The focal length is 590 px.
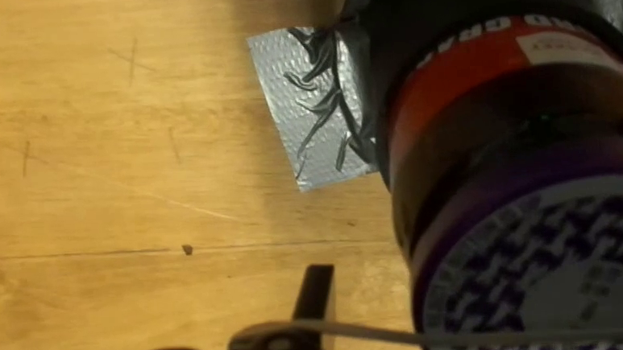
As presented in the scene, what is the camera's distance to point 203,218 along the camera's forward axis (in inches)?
10.90

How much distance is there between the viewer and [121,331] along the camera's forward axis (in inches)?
12.65

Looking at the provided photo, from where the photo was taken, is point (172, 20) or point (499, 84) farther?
point (172, 20)

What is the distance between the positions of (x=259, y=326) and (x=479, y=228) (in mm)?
229

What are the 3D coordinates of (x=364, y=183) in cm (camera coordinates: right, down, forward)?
(2.4, 0.4, 26.0)

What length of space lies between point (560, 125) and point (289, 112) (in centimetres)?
14.9

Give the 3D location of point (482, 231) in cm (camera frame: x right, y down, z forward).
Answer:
(3.0, 1.0, 10.0)

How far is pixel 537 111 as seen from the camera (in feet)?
0.367

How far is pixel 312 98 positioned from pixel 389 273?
0.100 m

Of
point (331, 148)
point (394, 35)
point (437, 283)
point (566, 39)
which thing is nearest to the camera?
point (437, 283)

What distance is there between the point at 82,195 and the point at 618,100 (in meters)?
0.230

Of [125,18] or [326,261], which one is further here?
[326,261]

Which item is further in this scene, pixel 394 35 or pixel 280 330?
pixel 394 35

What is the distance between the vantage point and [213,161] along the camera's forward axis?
260 millimetres

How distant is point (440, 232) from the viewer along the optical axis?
0.106 meters

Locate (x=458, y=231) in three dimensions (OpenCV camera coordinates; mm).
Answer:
(26, 10, 102)

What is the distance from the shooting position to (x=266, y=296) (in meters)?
0.300

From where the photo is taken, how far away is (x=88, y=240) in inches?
11.36

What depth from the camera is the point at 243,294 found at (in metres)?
0.301

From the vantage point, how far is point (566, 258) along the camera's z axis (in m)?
0.103

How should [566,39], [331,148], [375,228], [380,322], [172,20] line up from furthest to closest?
[380,322], [375,228], [331,148], [172,20], [566,39]

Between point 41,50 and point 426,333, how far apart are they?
192 millimetres

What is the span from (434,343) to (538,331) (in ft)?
0.070
